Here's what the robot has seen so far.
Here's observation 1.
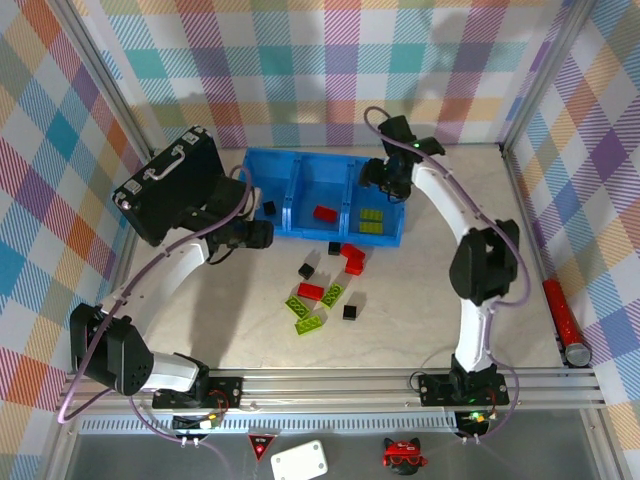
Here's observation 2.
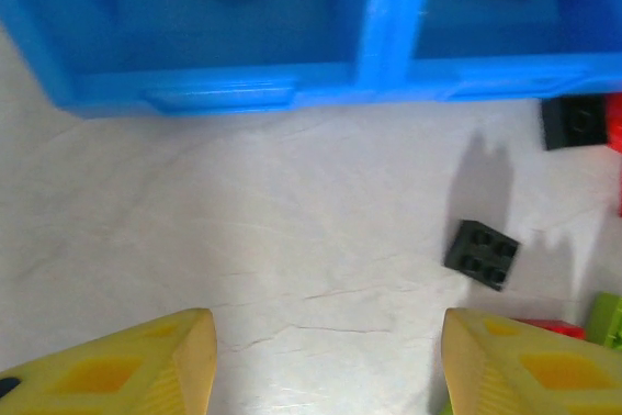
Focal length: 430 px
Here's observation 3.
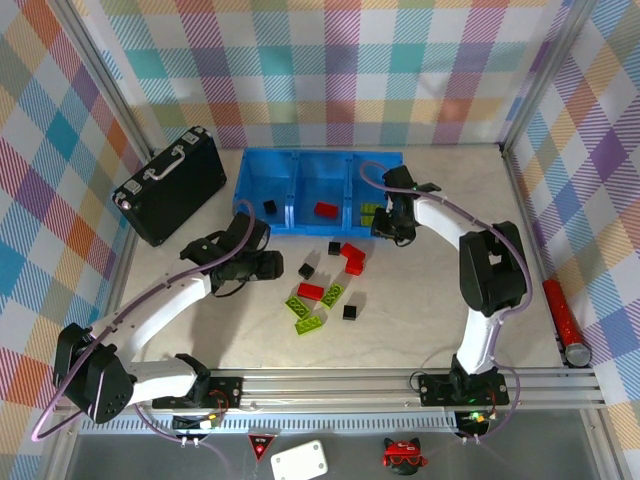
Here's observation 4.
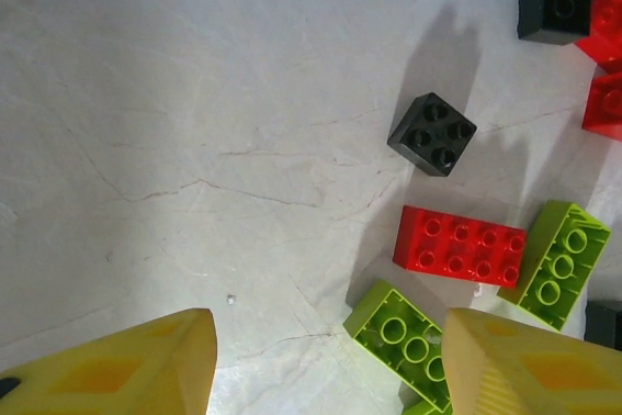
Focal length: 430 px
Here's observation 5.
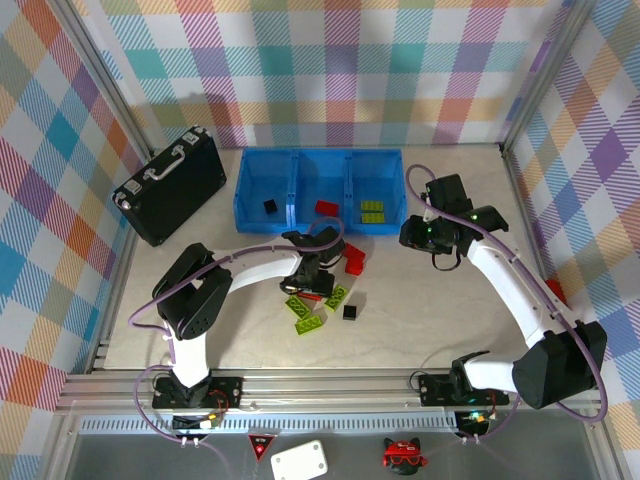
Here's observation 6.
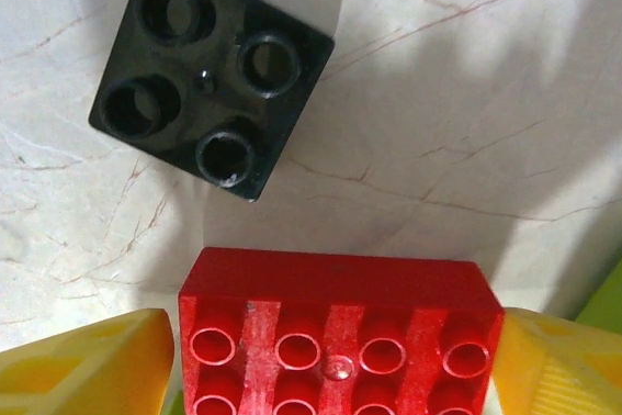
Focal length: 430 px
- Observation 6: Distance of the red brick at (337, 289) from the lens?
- Estimated at 0.086 m.
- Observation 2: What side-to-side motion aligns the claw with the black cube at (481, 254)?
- I'd say 0.089 m to the right.
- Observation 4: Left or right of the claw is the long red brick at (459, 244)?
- The answer is right.
